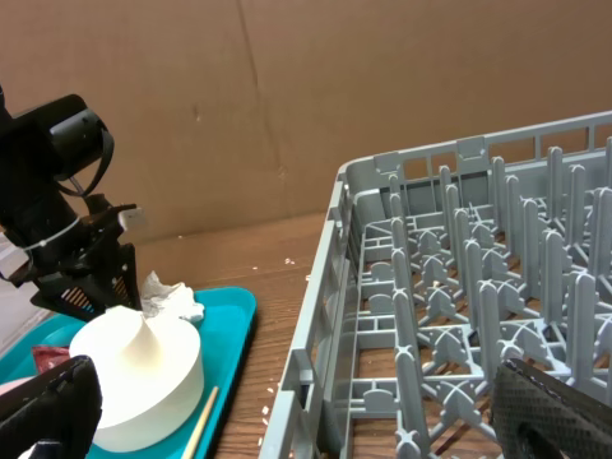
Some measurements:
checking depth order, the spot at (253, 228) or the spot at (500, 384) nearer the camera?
The spot at (500, 384).
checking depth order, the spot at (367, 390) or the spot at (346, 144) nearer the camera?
The spot at (367, 390).
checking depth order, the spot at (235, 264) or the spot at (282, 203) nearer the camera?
The spot at (235, 264).
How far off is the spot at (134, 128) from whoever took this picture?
Somewhere near 629 mm.
